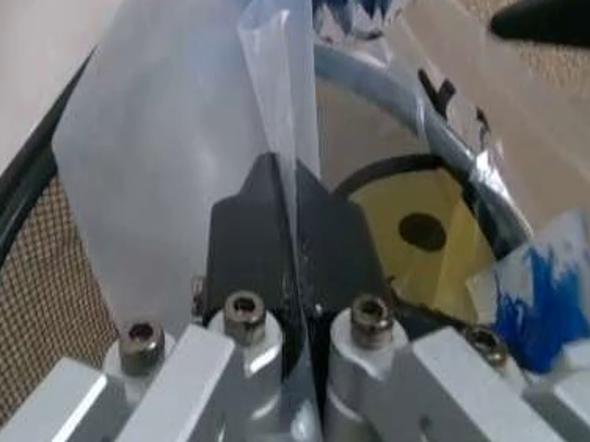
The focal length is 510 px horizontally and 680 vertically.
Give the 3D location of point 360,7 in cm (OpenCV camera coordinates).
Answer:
(2.4, -6.0, 19.2)

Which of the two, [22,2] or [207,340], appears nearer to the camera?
[207,340]

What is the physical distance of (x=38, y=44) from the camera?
414mm

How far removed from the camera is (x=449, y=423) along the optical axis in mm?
77

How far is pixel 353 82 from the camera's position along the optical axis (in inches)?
7.31

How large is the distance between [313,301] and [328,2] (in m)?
0.109

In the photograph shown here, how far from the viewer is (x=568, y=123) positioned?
43.1 centimetres

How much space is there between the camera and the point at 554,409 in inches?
3.09

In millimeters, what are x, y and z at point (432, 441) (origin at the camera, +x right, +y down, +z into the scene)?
(21, 25, 82)

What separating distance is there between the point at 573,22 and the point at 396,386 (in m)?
0.141

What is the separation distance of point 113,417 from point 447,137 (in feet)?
0.456

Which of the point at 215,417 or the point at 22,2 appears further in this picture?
the point at 22,2

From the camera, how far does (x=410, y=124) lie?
18.5 cm

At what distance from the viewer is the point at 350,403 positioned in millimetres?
97

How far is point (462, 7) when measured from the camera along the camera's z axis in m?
0.461

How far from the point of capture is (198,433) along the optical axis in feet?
0.239

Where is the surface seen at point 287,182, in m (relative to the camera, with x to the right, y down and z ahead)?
(-0.002, -0.007, 0.129)

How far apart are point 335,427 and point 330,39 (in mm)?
118

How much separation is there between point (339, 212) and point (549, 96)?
380 millimetres

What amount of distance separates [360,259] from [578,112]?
15.40 inches
